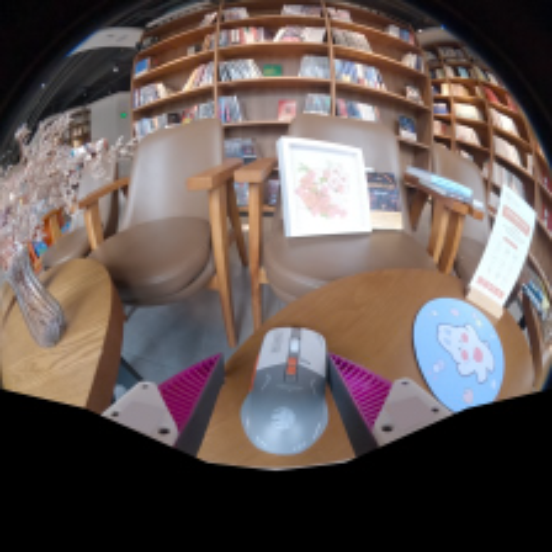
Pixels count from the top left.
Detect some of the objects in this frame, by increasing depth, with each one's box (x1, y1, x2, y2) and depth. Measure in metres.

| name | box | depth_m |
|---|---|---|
| small round wooden table | [197, 269, 535, 468] | 0.244 |
| brown leather chair | [237, 113, 436, 328] | 0.487 |
| white framed picture | [276, 136, 372, 237] | 0.586 |
| brown leather chair | [79, 118, 246, 347] | 0.587 |
| book | [365, 170, 404, 229] | 0.653 |
| book | [303, 94, 330, 116] | 1.160 |
| book | [399, 116, 416, 140] | 1.219 |
| book | [278, 99, 296, 121] | 1.353 |

